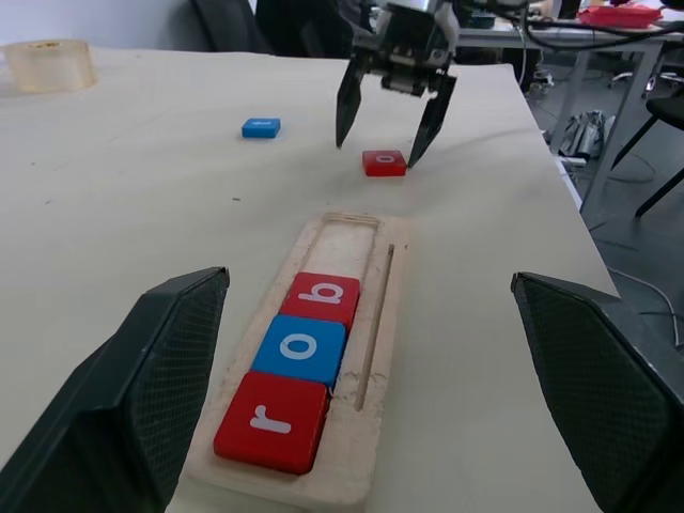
> Tell me: the spot at pixel column 575, row 333 or the spot at pixel column 74, row 44, which is nearer the camera?
spot at pixel column 575, row 333
> please estimate depth for the spot at pixel column 206, row 32
(in centimeters) Just the number.
118.4
> How far away from the viewer does the spot at pixel column 581, row 367 sit in centimeters? Just the number.
7.4
> Along the viewing direction, how far away is the spot at pixel column 322, row 167 in centimeters? Just the number.
31.9
> what depth is the spot at pixel column 422, row 313 at
(in centimeters) Just the number.
18.5
